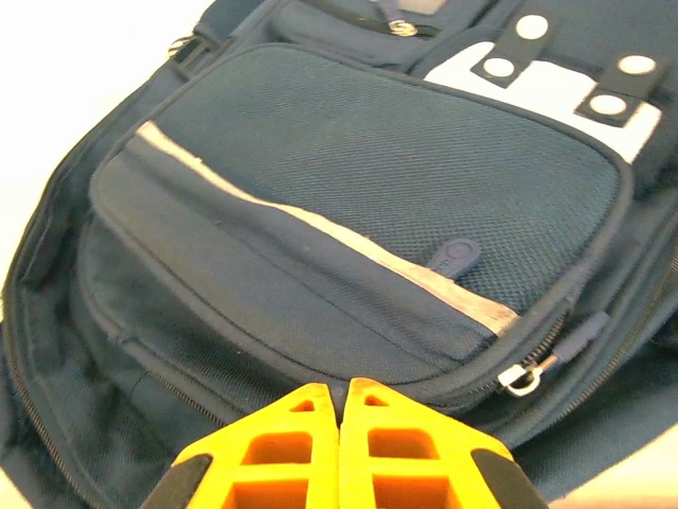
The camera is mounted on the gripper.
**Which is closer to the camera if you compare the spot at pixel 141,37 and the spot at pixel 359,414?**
the spot at pixel 359,414

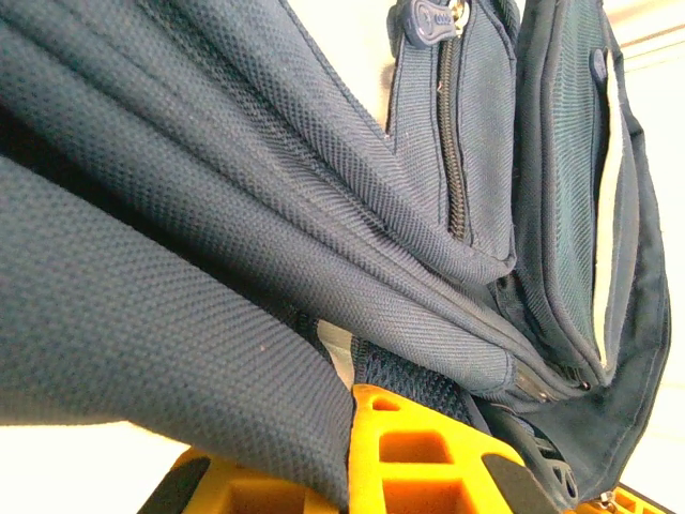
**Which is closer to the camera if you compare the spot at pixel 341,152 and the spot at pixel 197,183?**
the spot at pixel 197,183

